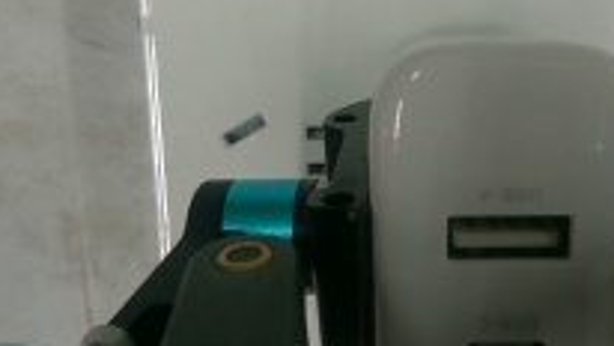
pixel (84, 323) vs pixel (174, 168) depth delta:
4.0 centimeters
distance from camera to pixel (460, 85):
7.5 centimeters
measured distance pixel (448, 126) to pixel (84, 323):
11.3 centimeters
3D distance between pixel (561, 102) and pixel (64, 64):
10.8 centimeters
